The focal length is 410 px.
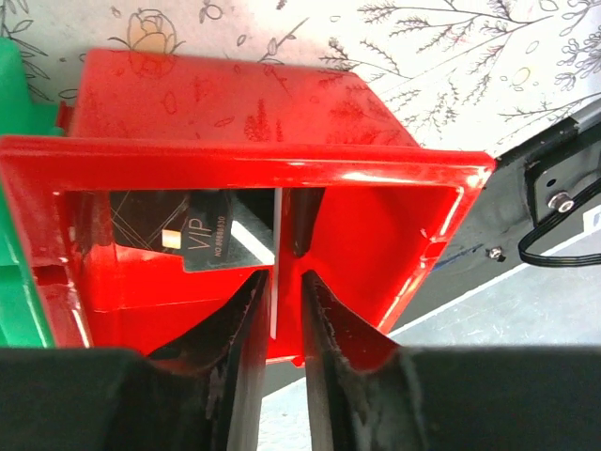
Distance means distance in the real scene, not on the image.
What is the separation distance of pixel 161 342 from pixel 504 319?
0.321m

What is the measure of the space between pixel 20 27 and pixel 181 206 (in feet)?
0.272

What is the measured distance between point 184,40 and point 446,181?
101 millimetres

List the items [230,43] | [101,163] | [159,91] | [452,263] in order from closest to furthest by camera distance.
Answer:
[101,163] → [159,91] → [230,43] → [452,263]

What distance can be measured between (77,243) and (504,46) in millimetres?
189

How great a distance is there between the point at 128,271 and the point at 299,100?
0.425 ft

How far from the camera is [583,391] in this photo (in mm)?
32

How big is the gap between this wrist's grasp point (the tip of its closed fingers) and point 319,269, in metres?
0.062

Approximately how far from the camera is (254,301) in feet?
0.354

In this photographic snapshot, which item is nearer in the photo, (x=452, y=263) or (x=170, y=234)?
(x=170, y=234)

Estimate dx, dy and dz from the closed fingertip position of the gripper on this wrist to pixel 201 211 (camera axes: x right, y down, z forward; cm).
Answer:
(-3.9, -2.6, 3.1)

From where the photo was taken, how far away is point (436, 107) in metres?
0.196

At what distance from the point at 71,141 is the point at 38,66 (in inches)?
3.21

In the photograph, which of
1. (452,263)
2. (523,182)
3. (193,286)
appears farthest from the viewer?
(452,263)

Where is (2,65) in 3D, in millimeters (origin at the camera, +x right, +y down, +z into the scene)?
(-85, -46, 113)

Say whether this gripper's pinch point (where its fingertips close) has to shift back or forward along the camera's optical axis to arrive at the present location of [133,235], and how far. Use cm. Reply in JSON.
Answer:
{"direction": "forward", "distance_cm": 3.4}

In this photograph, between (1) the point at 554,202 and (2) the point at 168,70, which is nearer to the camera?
(2) the point at 168,70

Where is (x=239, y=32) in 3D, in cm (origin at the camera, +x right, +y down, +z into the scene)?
(-2.2, -7.0, 14.6)

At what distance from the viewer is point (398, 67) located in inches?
6.91

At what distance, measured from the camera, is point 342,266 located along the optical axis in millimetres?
188

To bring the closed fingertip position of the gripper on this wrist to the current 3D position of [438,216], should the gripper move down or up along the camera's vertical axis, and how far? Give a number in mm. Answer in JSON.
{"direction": "up", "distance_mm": 23}

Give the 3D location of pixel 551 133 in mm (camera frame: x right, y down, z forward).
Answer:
(141, -51, 231)

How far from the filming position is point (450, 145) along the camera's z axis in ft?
0.709

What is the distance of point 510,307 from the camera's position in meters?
0.373

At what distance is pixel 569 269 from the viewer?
35.5cm

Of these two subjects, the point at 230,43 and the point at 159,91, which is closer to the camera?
the point at 159,91

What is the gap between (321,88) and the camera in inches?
5.86
